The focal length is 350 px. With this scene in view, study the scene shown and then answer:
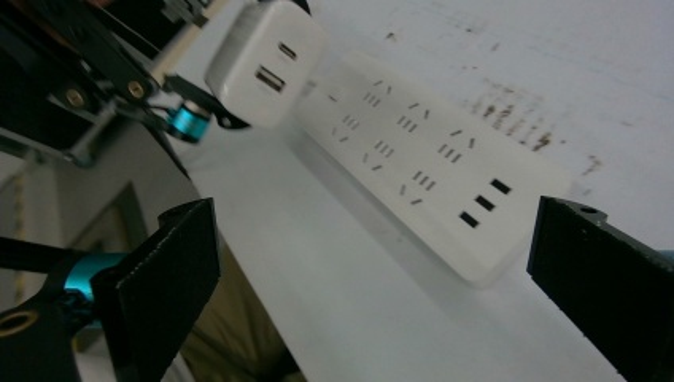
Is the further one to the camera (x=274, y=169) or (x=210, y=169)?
(x=210, y=169)

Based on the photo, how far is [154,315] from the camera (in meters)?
0.067

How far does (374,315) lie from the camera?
24.6cm

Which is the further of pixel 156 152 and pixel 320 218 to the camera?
pixel 156 152

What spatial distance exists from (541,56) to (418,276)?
0.623 ft

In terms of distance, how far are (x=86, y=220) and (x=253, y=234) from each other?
1.769 metres

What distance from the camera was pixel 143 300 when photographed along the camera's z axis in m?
0.063

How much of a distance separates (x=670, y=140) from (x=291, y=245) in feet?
0.877

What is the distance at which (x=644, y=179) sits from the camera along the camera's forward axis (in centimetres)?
20.3

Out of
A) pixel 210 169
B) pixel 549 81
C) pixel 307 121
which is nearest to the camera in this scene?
pixel 549 81

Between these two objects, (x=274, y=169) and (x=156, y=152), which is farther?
(x=156, y=152)

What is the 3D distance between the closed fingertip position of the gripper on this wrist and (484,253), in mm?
123

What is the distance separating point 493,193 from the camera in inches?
8.35

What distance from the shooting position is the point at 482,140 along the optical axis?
0.749ft

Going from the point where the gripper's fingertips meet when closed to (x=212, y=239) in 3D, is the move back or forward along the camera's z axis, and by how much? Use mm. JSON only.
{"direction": "back", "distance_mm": 19}

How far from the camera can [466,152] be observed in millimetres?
230

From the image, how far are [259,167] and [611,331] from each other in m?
0.316

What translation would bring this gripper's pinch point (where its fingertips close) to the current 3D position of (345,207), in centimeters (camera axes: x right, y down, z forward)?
(-0.1, 0.8, 17.7)

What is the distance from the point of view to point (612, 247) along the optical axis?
71 mm

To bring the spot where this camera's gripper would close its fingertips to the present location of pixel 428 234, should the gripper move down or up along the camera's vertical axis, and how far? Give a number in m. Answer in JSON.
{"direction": "down", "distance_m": 0.022}

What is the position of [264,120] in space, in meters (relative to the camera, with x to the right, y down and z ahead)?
(-0.031, -0.030, 0.149)

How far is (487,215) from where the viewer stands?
209mm

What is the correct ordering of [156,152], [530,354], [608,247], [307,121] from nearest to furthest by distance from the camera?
1. [608,247]
2. [530,354]
3. [307,121]
4. [156,152]

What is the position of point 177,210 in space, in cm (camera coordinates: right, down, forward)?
(-4.0, 0.5, 8.8)

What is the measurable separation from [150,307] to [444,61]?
29.8 centimetres

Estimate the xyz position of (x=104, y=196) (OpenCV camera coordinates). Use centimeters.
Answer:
(-113.2, 3.0, 167.2)

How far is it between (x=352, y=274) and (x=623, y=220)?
176 millimetres
